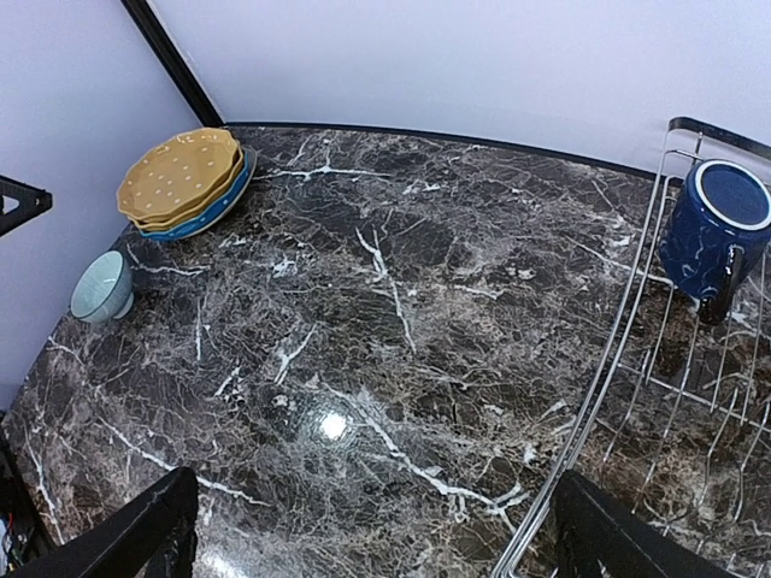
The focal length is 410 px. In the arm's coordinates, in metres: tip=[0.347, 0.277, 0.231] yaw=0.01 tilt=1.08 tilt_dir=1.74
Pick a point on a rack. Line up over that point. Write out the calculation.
Rack: pixel (670, 434)
Where the gripper would land: (458, 524)
Error right in the picture ≈ 0.174 m
Error up in the picture ≈ 0.041 m
Picture right, in the arm's axes = (cos(yaw), sin(yaw)) = (cos(0.01), sin(0.01)) = (1.000, 0.010)
Picture up, in the arm's axes = (-sin(yaw), cos(yaw)) = (-0.010, 1.000)
Move = error right × picture right + error up × picture up = 0.174 × (1.000, 0.010) + 0.041 × (-0.010, 1.000) = (0.174, 0.043) m
Target = tip + move = (0.347, 0.277) + (0.174, 0.043) = (0.521, 0.320) m
Length of the move = √(0.174² + 0.043²) = 0.179 m
Lined up before moving (within 0.02 m)? 0.179 ≥ 0.02, so no
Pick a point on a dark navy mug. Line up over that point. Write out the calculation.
Dark navy mug: pixel (716, 237)
Where the gripper would land: (458, 524)
Error right in the picture ≈ 0.215 m
Error up in the picture ≈ 0.145 m
Picture right, in the arm's axes = (cos(yaw), sin(yaw)) = (cos(0.01), sin(0.01)) = (1.000, 0.010)
Picture up, in the arm's axes = (-sin(yaw), cos(yaw)) = (-0.010, 1.000)
Move = error right × picture right + error up × picture up = 0.215 × (1.000, 0.010) + 0.145 × (-0.010, 1.000) = (0.214, 0.147) m
Target = tip + move = (0.347, 0.277) + (0.214, 0.147) = (0.561, 0.424) m
Length of the move = √(0.214² + 0.147²) = 0.260 m
Lined up before moving (within 0.02 m)? 0.260 ≥ 0.02, so no
